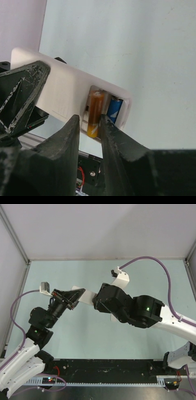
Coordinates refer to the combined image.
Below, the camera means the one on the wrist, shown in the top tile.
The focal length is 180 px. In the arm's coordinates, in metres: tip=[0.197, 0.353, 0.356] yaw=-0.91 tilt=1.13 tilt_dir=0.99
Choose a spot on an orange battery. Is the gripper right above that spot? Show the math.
Orange battery: pixel (96, 112)
Going straight down, the gripper lands at: (90, 118)
Gap right in the picture ≈ 0.008 m
Gap up in the picture ≈ 0.005 m
Picture right, in the arm's axes = (cos(yaw), sin(yaw)) = (cos(-0.91), sin(-0.91)) = (0.614, -0.790)
Picture up, in the arm's axes = (-sin(yaw), cos(yaw)) = (0.790, 0.614)
Move = gap right × picture right + gap up × picture up = 0.008 × (0.614, -0.790) + 0.005 × (0.790, 0.614) = (0.009, -0.003) m
Goal = tip + move = (0.197, 0.353) + (0.009, -0.003) = (0.206, 0.350) m
Length of the move = √(0.009² + (-0.003)²) = 0.009 m
Lined up (within 0.02 m)? 0.009 < 0.02, so yes
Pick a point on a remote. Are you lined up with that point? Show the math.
Remote: pixel (59, 87)
Going straight down, the gripper lands at: (90, 118)
Gap right in the picture ≈ -0.026 m
Gap up in the picture ≈ 0.028 m
Picture right, in the arm's axes = (cos(yaw), sin(yaw)) = (cos(-0.91), sin(-0.91)) = (0.614, -0.790)
Picture up, in the arm's axes = (-sin(yaw), cos(yaw)) = (0.790, 0.614)
Move = gap right × picture right + gap up × picture up = -0.026 × (0.614, -0.790) + 0.028 × (0.790, 0.614) = (0.006, 0.038) m
Goal = tip + move = (0.197, 0.353) + (0.006, 0.038) = (0.203, 0.391) m
Length of the move = √(0.006² + 0.038²) = 0.038 m
Lined up (within 0.02 m)? 0.038 ≥ 0.02, so no
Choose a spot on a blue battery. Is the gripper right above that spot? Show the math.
Blue battery: pixel (114, 108)
Going straight down, the gripper lands at: (90, 118)
Gap right in the picture ≈ 0.022 m
Gap up in the picture ≈ 0.008 m
Picture right, in the arm's axes = (cos(yaw), sin(yaw)) = (cos(-0.91), sin(-0.91)) = (0.614, -0.790)
Picture up, in the arm's axes = (-sin(yaw), cos(yaw)) = (0.790, 0.614)
Move = gap right × picture right + gap up × picture up = 0.022 × (0.614, -0.790) + 0.008 × (0.790, 0.614) = (0.020, -0.012) m
Goal = tip + move = (0.197, 0.353) + (0.020, -0.012) = (0.217, 0.341) m
Length of the move = √(0.020² + (-0.012)²) = 0.023 m
Lined up (within 0.02 m)? 0.023 ≥ 0.02, so no
